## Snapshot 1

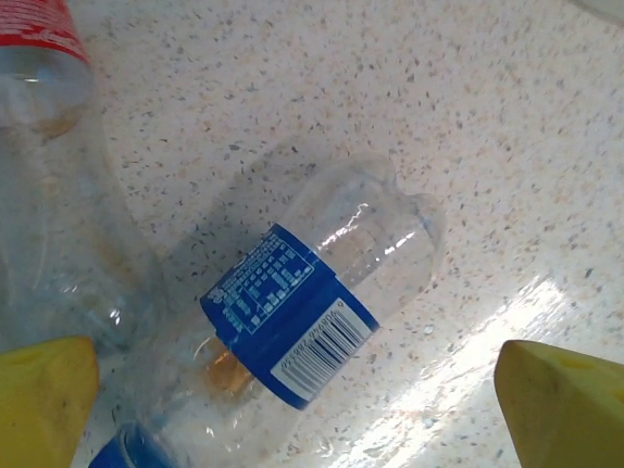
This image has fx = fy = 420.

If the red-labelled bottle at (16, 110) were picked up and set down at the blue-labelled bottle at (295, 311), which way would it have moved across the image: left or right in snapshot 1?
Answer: Right.
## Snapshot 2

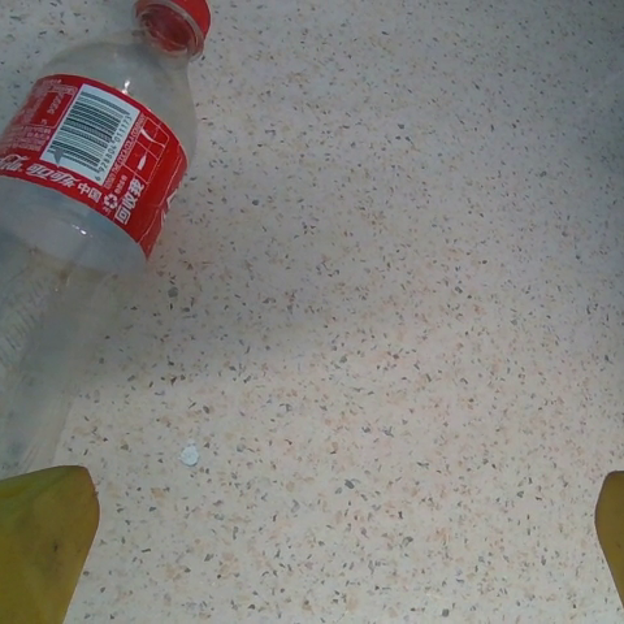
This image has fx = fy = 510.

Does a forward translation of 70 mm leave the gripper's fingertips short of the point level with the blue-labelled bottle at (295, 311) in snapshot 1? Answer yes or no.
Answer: No.
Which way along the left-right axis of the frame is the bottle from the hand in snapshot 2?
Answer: Left.
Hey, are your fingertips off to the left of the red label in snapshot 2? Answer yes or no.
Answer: No.
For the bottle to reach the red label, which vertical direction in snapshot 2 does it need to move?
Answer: Up.
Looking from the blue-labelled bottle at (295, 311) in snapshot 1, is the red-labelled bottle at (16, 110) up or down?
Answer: Up.
